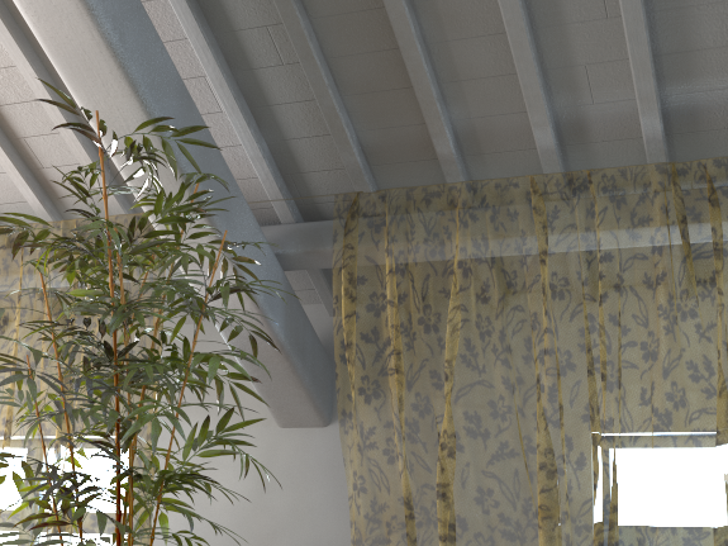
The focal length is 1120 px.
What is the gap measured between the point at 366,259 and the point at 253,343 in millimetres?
7760

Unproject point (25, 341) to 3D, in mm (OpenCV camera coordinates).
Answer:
(-4193, 848, 13790)

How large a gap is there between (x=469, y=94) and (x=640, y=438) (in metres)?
6.44

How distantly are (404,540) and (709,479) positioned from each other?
2.91m

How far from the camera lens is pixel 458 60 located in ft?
14.7

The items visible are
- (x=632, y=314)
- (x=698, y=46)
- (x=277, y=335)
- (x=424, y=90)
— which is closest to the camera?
(x=698, y=46)

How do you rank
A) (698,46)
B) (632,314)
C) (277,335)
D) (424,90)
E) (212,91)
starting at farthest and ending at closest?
1. (632,314)
2. (277,335)
3. (212,91)
4. (424,90)
5. (698,46)

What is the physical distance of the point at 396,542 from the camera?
10824 millimetres

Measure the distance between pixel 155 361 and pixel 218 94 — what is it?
4.92 feet

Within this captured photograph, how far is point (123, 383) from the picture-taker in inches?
144

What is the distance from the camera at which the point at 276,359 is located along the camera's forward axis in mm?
5304

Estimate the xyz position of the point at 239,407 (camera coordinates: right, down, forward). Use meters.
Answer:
(-0.44, 0.48, 3.98)

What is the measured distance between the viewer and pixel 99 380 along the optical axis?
3716mm

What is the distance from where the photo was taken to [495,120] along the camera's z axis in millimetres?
4699

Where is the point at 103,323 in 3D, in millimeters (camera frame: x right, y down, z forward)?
(-870, 169, 3718)

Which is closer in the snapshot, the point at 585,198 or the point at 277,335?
the point at 277,335

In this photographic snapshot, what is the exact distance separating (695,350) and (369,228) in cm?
354

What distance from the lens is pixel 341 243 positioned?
1188 centimetres

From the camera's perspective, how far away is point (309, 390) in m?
5.48

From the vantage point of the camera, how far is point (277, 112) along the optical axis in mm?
4880

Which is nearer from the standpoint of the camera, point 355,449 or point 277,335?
point 277,335

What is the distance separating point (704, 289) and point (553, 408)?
1767 millimetres

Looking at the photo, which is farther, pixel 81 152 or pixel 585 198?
pixel 585 198
